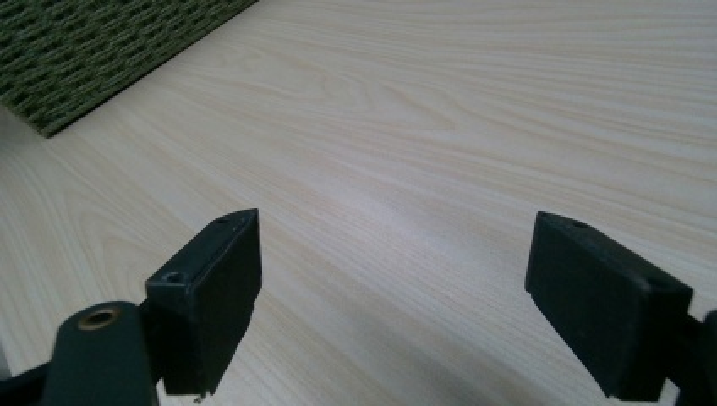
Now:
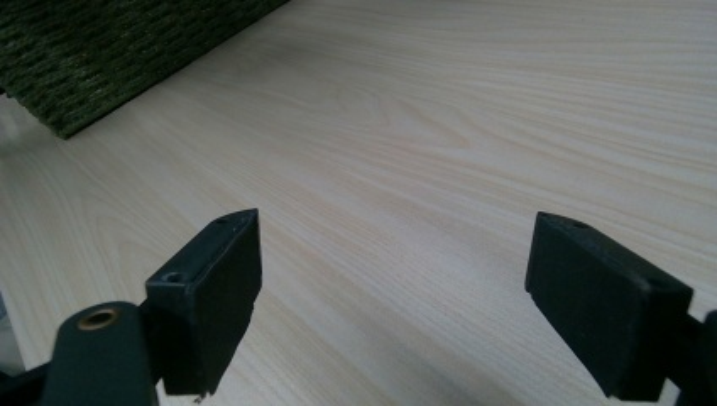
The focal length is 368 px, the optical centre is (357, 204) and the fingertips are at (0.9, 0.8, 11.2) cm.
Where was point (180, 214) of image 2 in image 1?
[166, 208]
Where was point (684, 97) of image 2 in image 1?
[671, 71]
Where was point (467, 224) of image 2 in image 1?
[454, 205]
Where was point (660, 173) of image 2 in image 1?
[647, 147]
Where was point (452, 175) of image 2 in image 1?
[438, 157]
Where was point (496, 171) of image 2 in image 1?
[483, 152]
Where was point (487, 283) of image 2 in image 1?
[474, 263]
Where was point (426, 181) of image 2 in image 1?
[413, 165]
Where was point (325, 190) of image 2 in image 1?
[311, 178]
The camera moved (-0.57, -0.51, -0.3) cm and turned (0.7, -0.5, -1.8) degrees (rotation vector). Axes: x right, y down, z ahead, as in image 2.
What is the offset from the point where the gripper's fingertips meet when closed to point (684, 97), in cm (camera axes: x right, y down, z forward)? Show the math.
Match in image 1: (671, 71)
Lens distortion: small
Without the rotation = (671, 71) rotated by (-0.7, 0.5, 1.8) degrees = (679, 85)
Disparity in y = 85 - 97 = -12 px
Pixels from centre = 85 - 204 = -119 px
Depth = (focal length × move down - pixels from centre × move ahead) / disparity = (368 × (-0.51) - (-119) × (-0.3)) / (-12) = (-187.68 - 35.7) / (-12) = -223.38 / (-12) = 18.6 cm
Right of the camera ≈ 16.7 cm
Down from the camera ≈ -5.5 cm
Offset = (right, down, depth) - fingertips = (16.7, -5.5, 18.6) - (0.9, 0.8, 11.2) = (15.8, -6.3, 7.4) cm
Is that point where the fingertips would close? no
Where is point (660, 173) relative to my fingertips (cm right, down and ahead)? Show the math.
Match in image 1: (647, 147)
Lens distortion: small, but the parallax is too slight for a reliable depth
Depth ≈ 17.0 cm
Right of the camera ≈ 14.2 cm
Down from the camera ≈ -1.4 cm
Offset = (right, down, depth) - fingertips = (14.2, -1.4, 17.0) - (0.9, 0.8, 11.2) = (13.3, -2.2, 5.8) cm
Is that point where the fingertips would close? no
